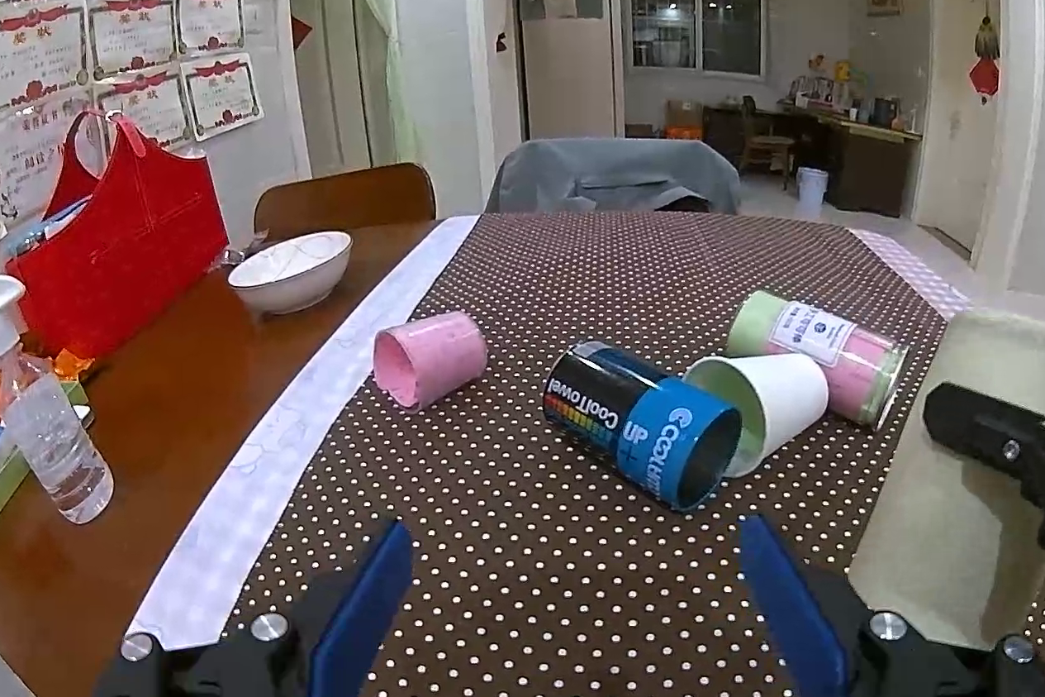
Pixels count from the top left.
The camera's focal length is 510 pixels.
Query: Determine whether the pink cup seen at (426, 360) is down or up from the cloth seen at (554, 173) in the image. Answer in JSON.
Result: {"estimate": "down"}
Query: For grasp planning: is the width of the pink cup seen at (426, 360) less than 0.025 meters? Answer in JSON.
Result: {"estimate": false}
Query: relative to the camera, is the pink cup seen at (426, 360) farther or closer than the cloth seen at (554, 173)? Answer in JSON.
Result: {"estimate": "closer"}
